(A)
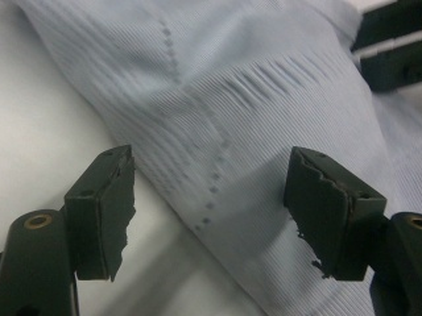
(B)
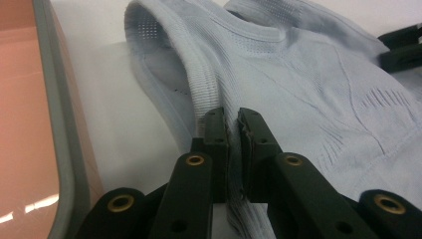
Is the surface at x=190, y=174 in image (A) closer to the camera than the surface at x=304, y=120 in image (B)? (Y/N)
Y
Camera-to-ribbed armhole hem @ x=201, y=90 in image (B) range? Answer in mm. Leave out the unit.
127
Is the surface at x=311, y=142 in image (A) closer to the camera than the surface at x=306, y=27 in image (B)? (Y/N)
Y
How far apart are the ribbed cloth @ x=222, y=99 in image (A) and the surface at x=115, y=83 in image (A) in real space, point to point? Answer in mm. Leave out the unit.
45
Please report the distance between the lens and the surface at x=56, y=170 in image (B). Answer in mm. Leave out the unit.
157
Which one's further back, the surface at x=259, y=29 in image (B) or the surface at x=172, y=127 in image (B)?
surface at x=259, y=29 in image (B)
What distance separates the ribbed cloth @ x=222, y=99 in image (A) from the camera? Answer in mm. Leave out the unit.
116
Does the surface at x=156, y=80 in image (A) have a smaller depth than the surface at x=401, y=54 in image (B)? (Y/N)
Y
